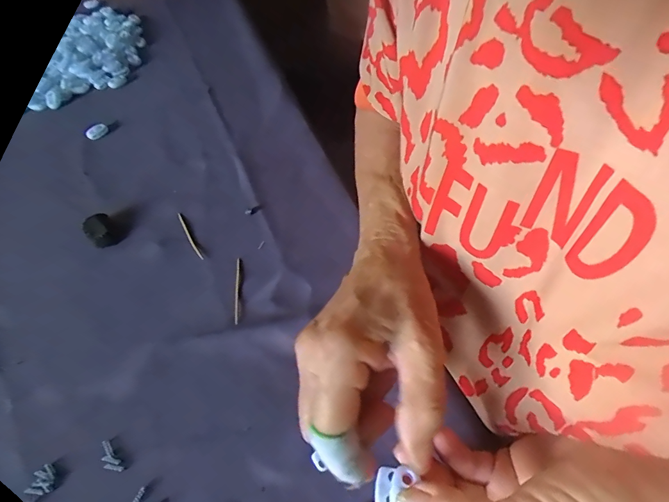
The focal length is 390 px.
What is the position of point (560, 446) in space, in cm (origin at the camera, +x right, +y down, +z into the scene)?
(10.9, 9.4, 18.7)

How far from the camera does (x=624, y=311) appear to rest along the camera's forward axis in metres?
0.151

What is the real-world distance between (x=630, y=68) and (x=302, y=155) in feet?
1.028

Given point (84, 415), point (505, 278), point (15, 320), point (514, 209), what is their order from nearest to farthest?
point (514, 209) < point (505, 278) < point (84, 415) < point (15, 320)

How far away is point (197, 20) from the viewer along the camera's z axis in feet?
1.757

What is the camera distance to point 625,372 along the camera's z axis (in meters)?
0.160

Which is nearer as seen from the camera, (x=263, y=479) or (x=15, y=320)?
(x=263, y=479)

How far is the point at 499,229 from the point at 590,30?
9.1cm

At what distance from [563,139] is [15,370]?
36.2cm

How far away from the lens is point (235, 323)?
0.288 meters

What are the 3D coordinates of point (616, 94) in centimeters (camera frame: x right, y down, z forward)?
(9.4, -5.2, 13.0)

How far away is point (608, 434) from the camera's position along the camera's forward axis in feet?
0.559

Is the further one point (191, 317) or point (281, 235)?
point (281, 235)

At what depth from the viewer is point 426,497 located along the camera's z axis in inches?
6.90

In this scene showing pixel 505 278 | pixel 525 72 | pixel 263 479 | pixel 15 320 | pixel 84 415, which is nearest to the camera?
pixel 525 72

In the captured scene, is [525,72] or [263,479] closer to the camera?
[525,72]

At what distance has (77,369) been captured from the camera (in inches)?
10.94

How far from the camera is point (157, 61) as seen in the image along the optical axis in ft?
1.610

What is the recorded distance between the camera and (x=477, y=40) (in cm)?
16.4

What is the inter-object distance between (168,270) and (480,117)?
259 mm

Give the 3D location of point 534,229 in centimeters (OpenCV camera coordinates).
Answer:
(9.4, -1.0, 18.4)

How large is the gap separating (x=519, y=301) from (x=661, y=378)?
0.067 metres

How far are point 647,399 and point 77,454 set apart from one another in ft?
1.009
